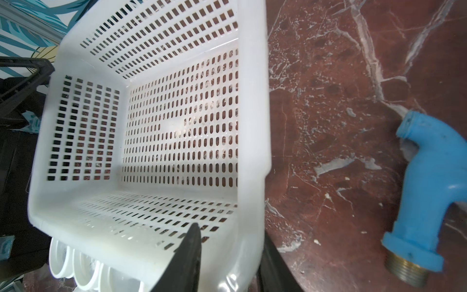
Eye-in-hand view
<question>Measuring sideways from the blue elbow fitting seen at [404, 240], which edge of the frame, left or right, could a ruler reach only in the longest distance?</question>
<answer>left</answer>
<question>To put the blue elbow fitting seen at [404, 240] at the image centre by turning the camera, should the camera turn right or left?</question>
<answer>right</answer>
